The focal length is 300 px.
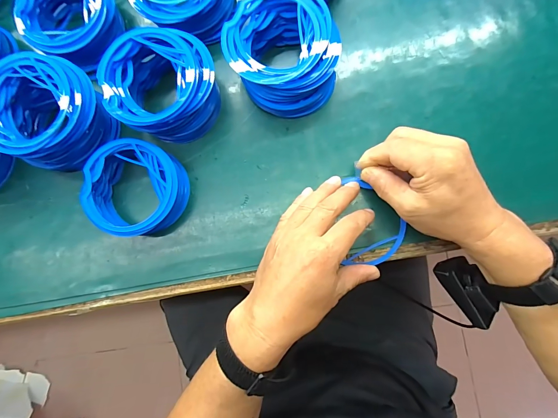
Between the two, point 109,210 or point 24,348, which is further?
point 24,348

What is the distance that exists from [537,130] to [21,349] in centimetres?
157.9

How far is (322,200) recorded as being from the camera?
29.2 cm

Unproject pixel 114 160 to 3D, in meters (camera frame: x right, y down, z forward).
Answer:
(-0.179, -0.053, 0.324)

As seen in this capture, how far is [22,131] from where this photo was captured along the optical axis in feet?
1.052

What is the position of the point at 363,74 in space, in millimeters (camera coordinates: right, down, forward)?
(94, -149, 330)

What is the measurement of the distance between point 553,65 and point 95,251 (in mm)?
533

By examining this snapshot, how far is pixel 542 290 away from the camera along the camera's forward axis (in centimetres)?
24.0

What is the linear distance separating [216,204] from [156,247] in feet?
0.266

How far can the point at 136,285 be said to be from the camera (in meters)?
0.324

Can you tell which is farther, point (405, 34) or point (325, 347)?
point (325, 347)

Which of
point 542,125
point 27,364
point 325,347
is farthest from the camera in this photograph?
point 27,364

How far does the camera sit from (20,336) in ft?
3.721

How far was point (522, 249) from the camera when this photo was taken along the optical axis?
0.797 ft

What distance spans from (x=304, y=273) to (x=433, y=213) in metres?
0.120

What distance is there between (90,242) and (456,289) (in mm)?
392

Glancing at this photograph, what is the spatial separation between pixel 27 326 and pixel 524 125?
1.561 metres

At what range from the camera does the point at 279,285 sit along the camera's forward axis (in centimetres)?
25.8

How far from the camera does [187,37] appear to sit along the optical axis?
0.297 metres

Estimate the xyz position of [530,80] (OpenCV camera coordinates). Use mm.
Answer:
(268, -137, 318)

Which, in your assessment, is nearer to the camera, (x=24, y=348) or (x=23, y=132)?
(x=23, y=132)

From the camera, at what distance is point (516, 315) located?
0.274 metres

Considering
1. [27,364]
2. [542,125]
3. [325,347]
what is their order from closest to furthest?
1. [542,125]
2. [325,347]
3. [27,364]
